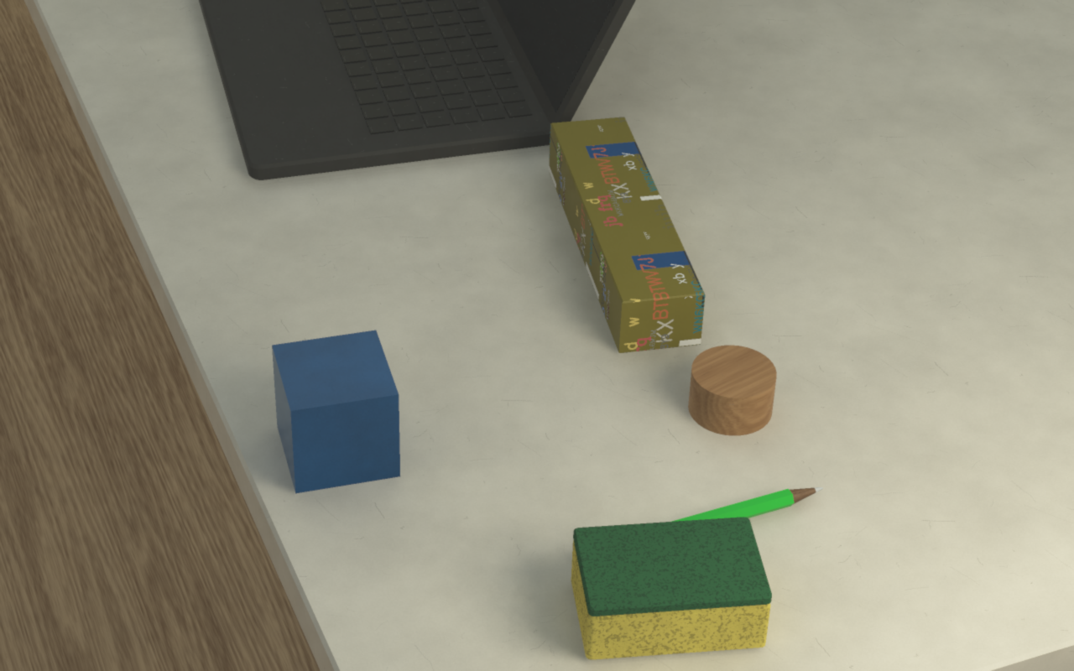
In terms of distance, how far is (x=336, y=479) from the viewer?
3.651ft

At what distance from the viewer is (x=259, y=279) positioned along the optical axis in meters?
1.264

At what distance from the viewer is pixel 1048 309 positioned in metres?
1.260

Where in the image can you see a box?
(625, 236)

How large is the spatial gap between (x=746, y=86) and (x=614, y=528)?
51.2 cm

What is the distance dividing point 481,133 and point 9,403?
1331 mm

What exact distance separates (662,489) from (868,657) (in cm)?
15.5

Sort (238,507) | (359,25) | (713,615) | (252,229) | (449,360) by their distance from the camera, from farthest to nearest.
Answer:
(238,507)
(359,25)
(252,229)
(449,360)
(713,615)

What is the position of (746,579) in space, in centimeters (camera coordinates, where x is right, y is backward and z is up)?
(10.2, -101.5, -12.0)

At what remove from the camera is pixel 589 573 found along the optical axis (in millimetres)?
1016

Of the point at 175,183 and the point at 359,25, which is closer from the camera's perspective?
the point at 175,183

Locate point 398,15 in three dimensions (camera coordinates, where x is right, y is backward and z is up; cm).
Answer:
(-10.0, -150.3, 23.2)

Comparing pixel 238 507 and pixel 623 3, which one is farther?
pixel 238 507

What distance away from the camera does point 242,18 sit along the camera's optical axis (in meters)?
1.495

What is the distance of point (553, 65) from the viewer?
55.35 inches

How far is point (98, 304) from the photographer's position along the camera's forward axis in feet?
8.884

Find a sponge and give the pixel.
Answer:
(669, 588)

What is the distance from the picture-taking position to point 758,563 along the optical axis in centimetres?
102.4

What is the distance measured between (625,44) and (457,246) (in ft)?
0.925
